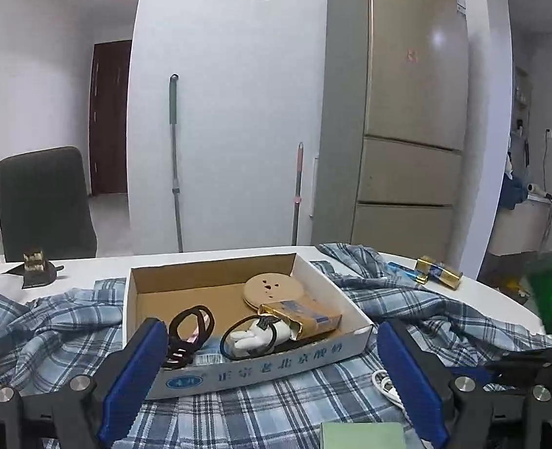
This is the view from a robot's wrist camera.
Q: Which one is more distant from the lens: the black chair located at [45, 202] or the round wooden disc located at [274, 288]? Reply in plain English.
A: Farther: the black chair
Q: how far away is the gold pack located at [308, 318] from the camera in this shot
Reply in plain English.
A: The gold pack located at [308, 318] sits about 28.7 centimetres away.
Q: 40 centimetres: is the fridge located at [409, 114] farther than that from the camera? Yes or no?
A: Yes
